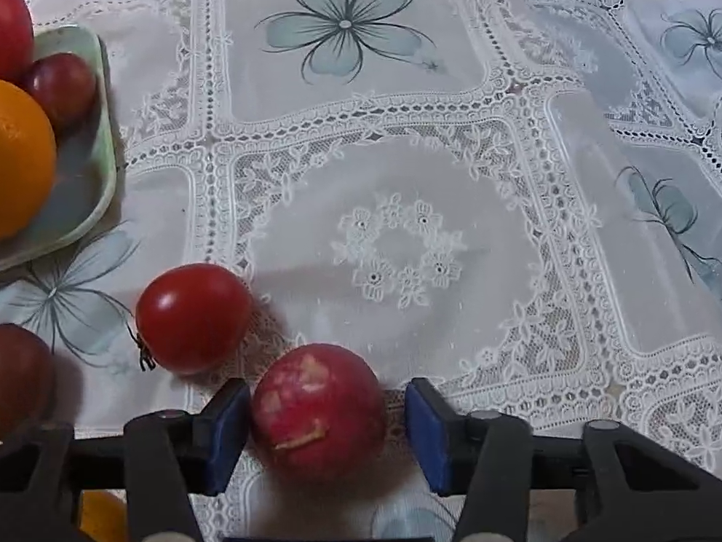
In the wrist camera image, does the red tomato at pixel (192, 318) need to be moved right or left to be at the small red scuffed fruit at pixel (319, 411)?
Right.

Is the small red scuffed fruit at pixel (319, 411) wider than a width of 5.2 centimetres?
No.

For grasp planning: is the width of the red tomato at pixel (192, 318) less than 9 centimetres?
Yes.

